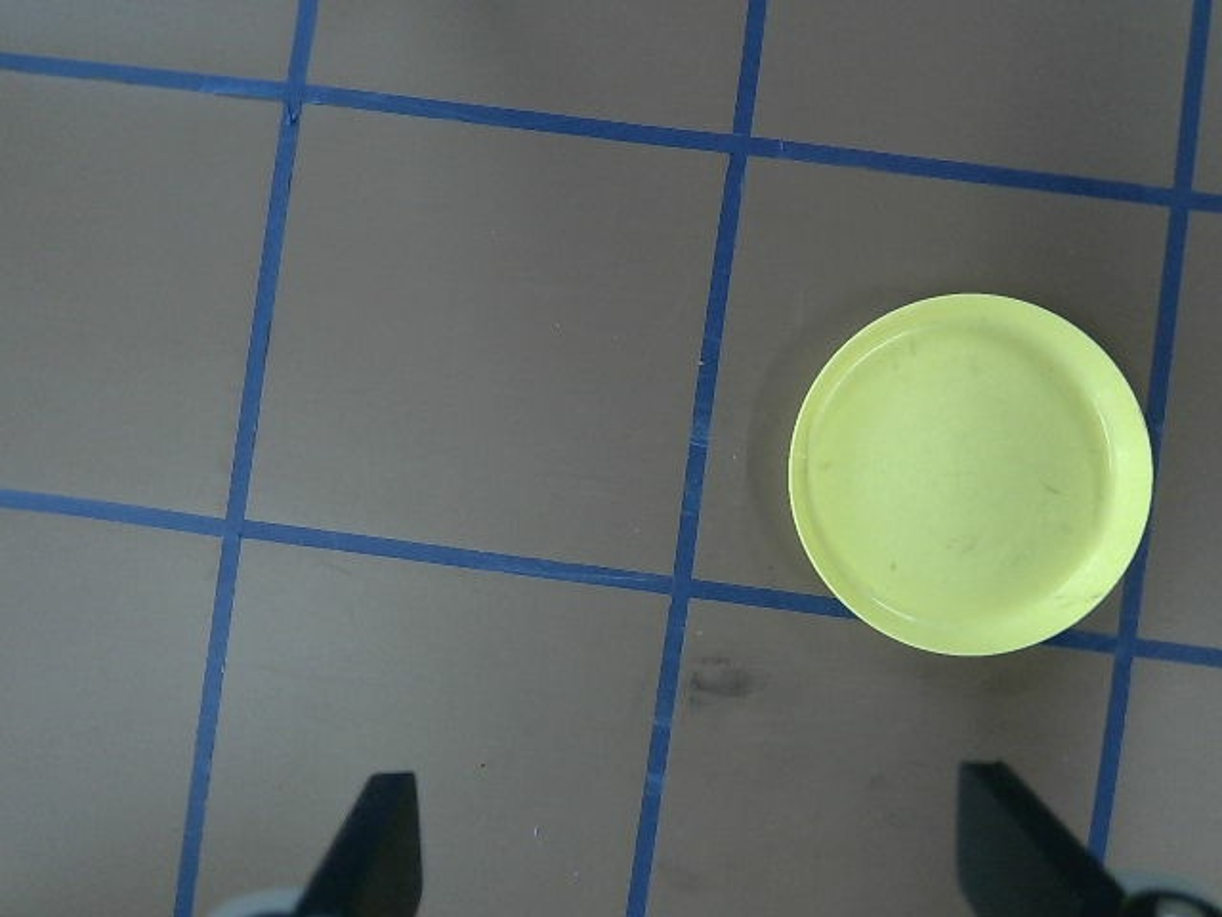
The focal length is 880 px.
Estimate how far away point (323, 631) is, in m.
0.476
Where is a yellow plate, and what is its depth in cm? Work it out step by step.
Position in the image: (974, 472)
Opposite edges: (787, 475), (1152, 475)
Size in the image = 1152 − 787 = 365 px
Actual size ≈ 18.6 cm
Distance = focal length × actual size ÷ size in the image = 880 × 18.6 ÷ 365 = 44.8 cm
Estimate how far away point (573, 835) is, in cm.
47.4
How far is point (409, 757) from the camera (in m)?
0.476
